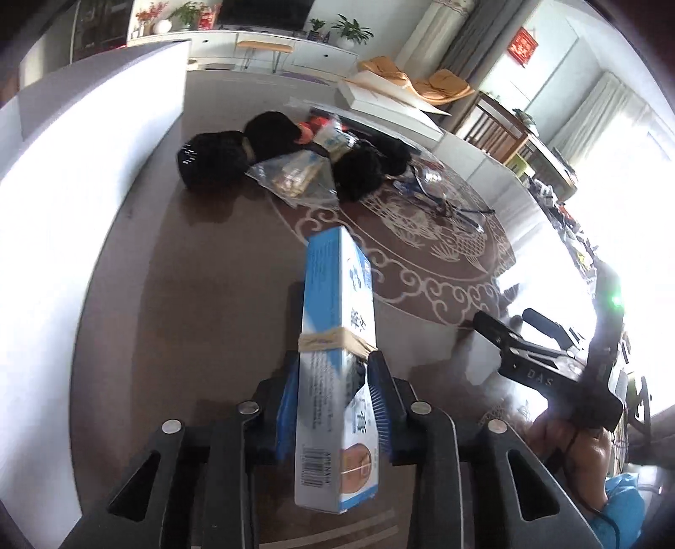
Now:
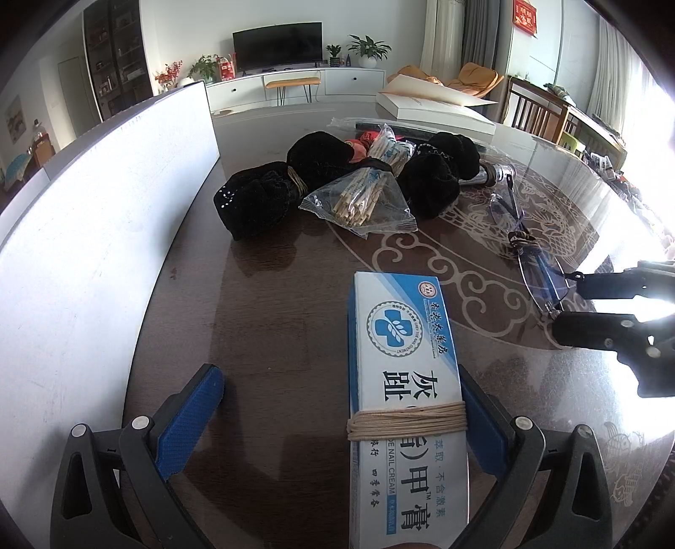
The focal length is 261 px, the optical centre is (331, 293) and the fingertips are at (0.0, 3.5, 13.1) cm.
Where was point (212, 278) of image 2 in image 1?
[161, 223]
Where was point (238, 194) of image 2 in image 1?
[199, 154]
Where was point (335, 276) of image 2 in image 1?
[262, 236]
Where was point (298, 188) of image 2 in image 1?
[248, 157]
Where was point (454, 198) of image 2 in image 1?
[376, 189]
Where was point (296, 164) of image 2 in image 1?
[251, 136]
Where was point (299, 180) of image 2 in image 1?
[250, 150]
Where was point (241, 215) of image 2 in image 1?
[197, 172]
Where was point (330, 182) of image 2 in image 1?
[275, 157]
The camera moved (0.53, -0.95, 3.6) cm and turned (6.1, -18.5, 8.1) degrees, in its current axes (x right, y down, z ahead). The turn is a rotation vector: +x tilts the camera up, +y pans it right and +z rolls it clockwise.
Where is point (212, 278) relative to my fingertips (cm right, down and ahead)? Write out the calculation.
Match in image 1: (161, 223)
Lens distortion: too large to triangulate
Depth by eye ≈ 15.2 cm
Right of the camera ≈ -7.5 cm
Down from the camera ≈ -0.9 cm
From the fingertips = (right, down, depth) − fingertips = (-7.5, -0.9, 15.2) − (0.0, 3.5, 13.1) = (-7.5, -4.4, 2.1) cm
Between the fingers? no
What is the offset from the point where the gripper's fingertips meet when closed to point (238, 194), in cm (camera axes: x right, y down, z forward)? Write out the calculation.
Match in image 1: (199, 154)
Lens distortion: too large to triangulate
Depth by eye ≈ 15.1 cm
Right of the camera ≈ -5.9 cm
Down from the camera ≈ -6.3 cm
From the fingertips = (right, down, depth) − fingertips = (-5.9, -6.3, 15.1) − (0.0, 3.5, 13.1) = (-5.9, -9.8, 2.0) cm
Between the fingers? no
